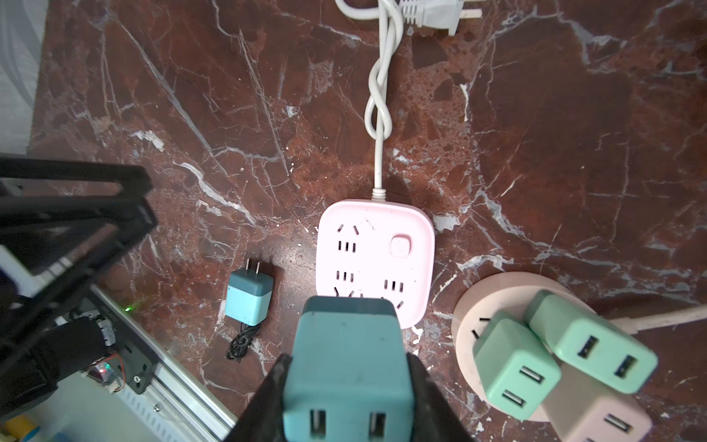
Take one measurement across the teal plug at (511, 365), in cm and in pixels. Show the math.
Actual span ≈ 4.6 cm
Opposite edges: (486, 396), (536, 336)
Span in the image = sqrt((536 - 486)^2 + (396 - 336)^2) = 78 px
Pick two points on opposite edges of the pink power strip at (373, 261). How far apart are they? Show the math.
Actual span ≈ 9.7 cm
Opposite edges: (316, 255), (432, 269)
Span in the image = sqrt((432 - 316)^2 + (269 - 255)^2) = 117 px
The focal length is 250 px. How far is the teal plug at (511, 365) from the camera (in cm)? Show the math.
Distance = focal length * actual span / span in the image = 250 * 4.6 / 78 = 14.7 cm
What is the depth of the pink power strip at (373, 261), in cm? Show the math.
Distance = focal length * actual span / span in the image = 250 * 9.7 / 117 = 20.7 cm
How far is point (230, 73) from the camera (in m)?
0.26
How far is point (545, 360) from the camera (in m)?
0.14
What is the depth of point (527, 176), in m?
0.19
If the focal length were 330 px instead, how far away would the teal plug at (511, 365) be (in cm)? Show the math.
Distance = focal length * actual span / span in the image = 330 * 4.6 / 78 = 19.5 cm
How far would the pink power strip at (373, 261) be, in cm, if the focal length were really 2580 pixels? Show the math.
Distance = focal length * actual span / span in the image = 2580 * 9.7 / 117 = 213.9 cm
